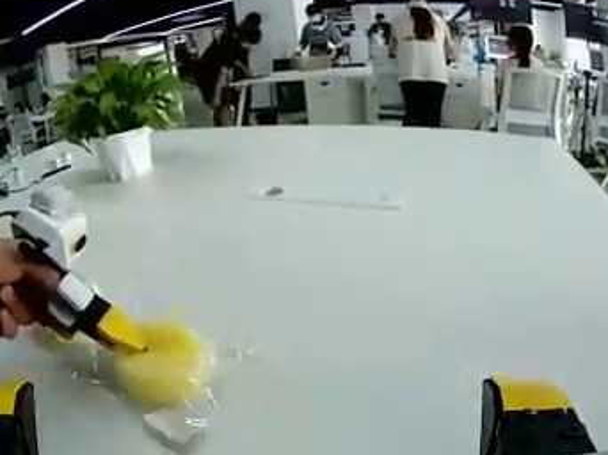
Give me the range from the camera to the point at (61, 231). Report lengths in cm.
30.7
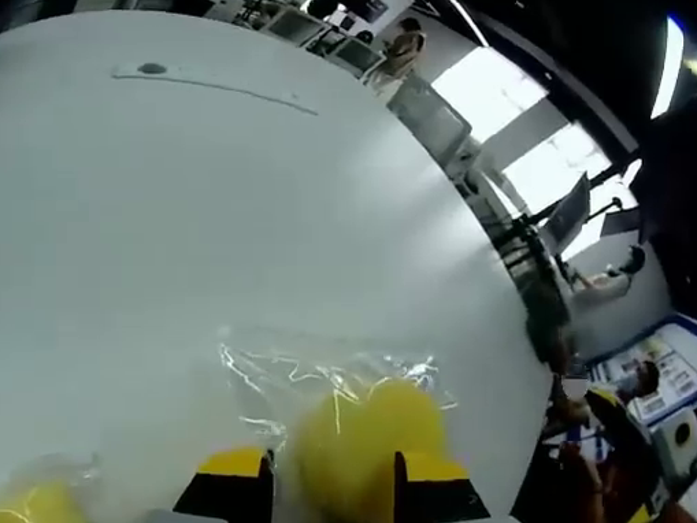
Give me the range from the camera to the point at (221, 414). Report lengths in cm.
10.5
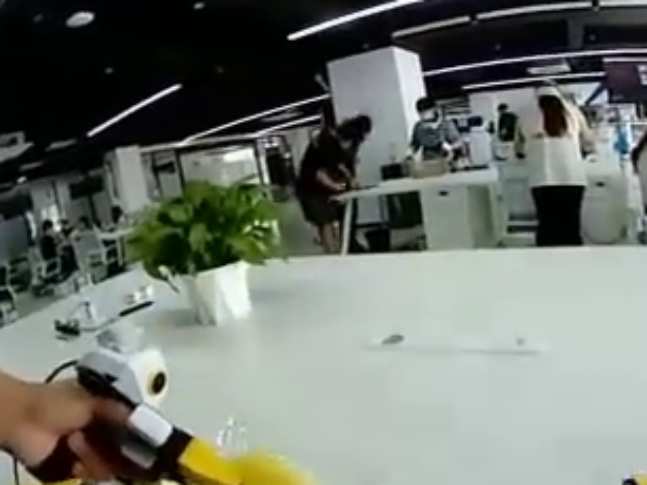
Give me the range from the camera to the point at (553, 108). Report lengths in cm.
231.0
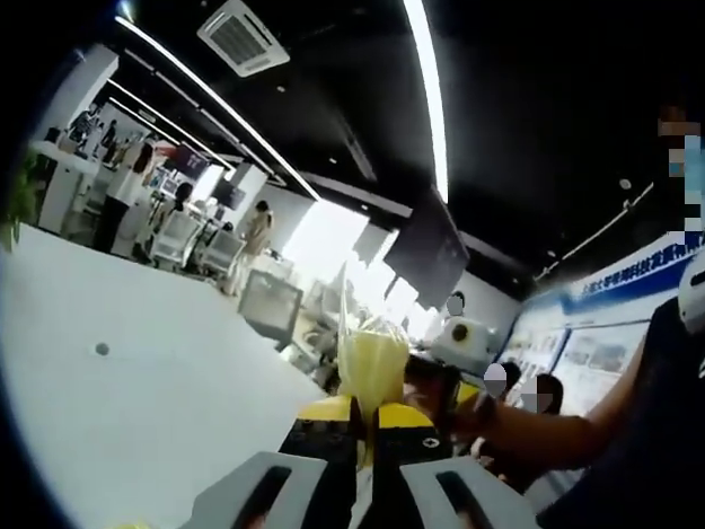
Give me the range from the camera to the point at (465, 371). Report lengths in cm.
23.9
